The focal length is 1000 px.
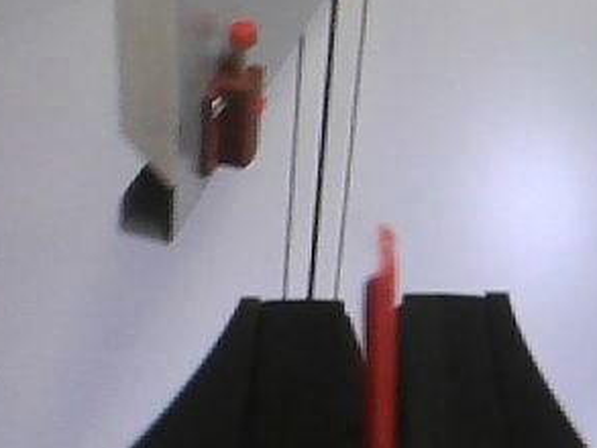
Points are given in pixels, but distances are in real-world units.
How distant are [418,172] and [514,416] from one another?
0.724 meters

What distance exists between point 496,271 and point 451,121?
0.520 feet

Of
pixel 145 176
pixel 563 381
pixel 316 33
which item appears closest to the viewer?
pixel 145 176

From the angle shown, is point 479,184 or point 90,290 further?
point 90,290

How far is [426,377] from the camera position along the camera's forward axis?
10.2cm

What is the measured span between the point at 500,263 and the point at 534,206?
6.7cm

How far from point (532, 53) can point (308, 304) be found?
649mm

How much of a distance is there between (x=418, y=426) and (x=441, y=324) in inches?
0.72

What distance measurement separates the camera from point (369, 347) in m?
0.103

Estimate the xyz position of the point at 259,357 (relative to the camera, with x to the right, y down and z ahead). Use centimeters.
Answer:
(-0.4, 1.4, 11.0)

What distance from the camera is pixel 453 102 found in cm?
76.7

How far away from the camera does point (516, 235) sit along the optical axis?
0.839m

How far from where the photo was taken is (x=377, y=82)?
0.765m

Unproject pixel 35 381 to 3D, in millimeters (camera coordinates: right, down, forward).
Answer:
(-252, 150, 1021)

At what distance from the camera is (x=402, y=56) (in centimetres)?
74.8

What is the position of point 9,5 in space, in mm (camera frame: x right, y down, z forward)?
(-214, -163, 752)

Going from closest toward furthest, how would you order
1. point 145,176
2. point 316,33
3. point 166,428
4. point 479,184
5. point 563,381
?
point 166,428
point 145,176
point 316,33
point 479,184
point 563,381

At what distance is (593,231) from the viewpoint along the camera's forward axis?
0.826 m

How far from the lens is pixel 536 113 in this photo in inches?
30.01

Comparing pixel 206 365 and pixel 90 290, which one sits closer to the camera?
pixel 206 365

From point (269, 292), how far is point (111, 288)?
14.3 cm

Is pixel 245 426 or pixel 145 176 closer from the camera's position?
pixel 245 426

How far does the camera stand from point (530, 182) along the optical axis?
0.804 meters
